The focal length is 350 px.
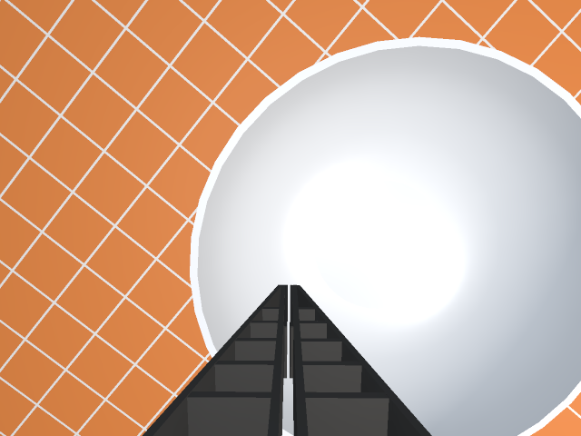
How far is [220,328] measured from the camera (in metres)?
0.146

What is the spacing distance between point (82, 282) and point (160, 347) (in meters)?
0.055

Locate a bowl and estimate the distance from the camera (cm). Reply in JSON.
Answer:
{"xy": [411, 227], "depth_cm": 18.4}

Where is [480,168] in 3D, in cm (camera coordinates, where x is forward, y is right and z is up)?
(16.9, 9.1, 2.4)

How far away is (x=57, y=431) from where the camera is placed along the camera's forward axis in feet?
0.665

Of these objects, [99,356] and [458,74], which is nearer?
[458,74]

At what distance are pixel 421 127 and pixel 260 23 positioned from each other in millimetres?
95

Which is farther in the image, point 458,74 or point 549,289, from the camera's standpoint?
point 549,289

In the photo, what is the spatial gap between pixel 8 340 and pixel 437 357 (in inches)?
9.17

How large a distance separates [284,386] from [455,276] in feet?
0.341

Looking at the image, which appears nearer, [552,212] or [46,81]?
[552,212]

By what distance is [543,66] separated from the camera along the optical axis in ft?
0.583

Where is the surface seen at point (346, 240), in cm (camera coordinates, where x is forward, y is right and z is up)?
(18.5, 2.9, -1.2)

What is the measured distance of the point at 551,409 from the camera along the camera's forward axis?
0.467 ft

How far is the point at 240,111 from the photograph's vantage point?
0.592 ft

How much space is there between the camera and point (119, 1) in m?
0.174

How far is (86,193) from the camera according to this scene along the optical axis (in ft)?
0.610

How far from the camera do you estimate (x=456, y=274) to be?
0.608 ft
